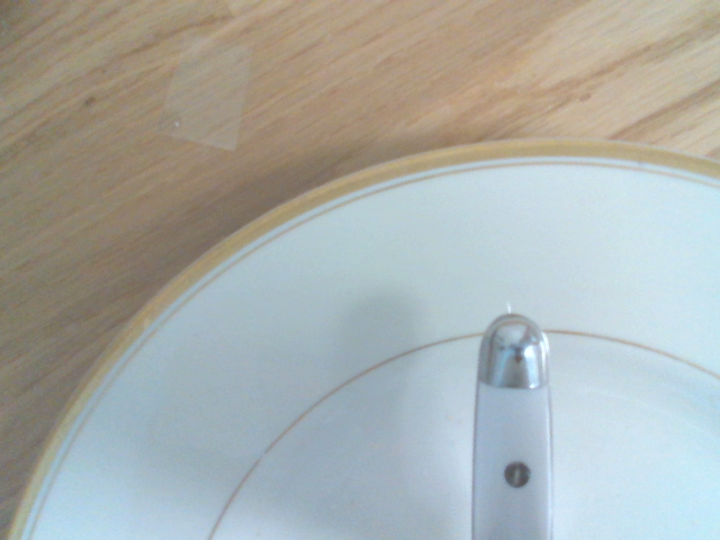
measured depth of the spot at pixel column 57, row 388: 19.6 centimeters
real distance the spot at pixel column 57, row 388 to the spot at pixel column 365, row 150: 11.1 centimeters
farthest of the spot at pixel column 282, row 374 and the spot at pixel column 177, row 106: the spot at pixel column 177, row 106
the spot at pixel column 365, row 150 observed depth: 19.6 centimeters
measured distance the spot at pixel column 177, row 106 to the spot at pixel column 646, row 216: 13.2 centimeters
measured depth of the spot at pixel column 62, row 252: 20.0 centimeters
